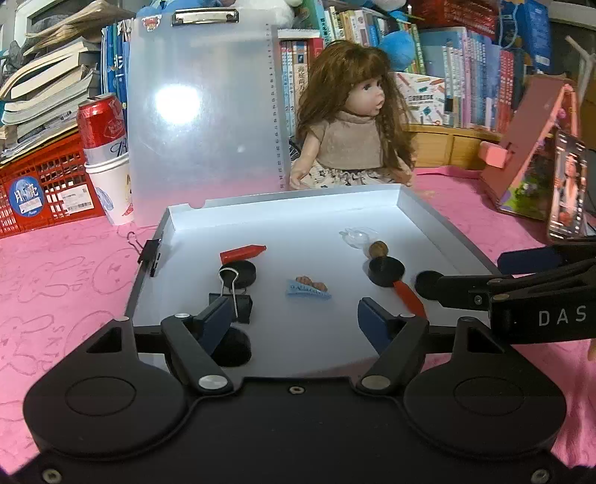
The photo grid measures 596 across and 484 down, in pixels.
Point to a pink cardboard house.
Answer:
(529, 149)

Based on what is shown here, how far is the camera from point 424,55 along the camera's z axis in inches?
17.28

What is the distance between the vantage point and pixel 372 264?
0.813ft

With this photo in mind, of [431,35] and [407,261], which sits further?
[431,35]

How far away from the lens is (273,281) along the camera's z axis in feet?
0.799

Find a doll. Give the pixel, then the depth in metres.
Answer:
(358, 130), 0.359 metres

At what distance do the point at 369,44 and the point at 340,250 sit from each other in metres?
0.401

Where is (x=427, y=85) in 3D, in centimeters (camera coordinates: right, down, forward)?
(24.2, -27.5, 41.7)

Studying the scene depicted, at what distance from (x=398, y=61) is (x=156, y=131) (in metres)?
0.399

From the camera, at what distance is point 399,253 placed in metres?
0.275

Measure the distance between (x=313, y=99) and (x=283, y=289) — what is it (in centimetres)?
25.1

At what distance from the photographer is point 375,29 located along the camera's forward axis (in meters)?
0.399

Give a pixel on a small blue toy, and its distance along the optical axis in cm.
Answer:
(308, 289), 22.7 cm

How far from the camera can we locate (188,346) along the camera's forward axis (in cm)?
7.5

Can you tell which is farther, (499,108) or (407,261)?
(499,108)

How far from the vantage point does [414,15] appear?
435 mm

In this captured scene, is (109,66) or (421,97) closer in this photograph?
(109,66)

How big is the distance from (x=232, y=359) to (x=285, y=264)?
11.8 cm

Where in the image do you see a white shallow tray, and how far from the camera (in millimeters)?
(440,220), 277 millimeters

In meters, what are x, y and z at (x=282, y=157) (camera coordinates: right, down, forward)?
(-0.019, -0.106, 0.370)

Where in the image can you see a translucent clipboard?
[201,112]

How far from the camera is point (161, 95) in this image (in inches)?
12.35

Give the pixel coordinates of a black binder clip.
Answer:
[237, 302]
